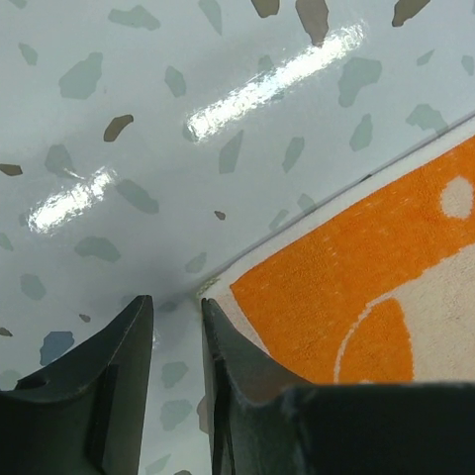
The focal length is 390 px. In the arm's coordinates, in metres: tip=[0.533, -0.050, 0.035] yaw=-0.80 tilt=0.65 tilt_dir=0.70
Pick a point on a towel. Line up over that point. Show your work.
Towel: pixel (383, 289)
Where the gripper would land: (175, 289)
Gap right in the image ≈ 0.095 m
Gap up in the image ≈ -0.001 m
Image right, in the arm's axes = (cos(yaw), sin(yaw)) = (cos(-0.80), sin(-0.80)) = (0.697, -0.717)
Image up, in the arm's axes = (-sin(yaw), cos(yaw)) = (0.717, 0.697)
Move = gap right · image right + gap up · image up = 0.095 · (0.697, -0.717) + (-0.001) · (0.717, 0.697) = (0.065, -0.069) m
Goal = tip + move = (0.533, -0.050) + (0.065, -0.069) = (0.598, -0.119) m
Length of the move = √(0.065² + (-0.069)²) = 0.095 m
Already lined up (within 0.02 m)? 0.095 ≥ 0.02, so no
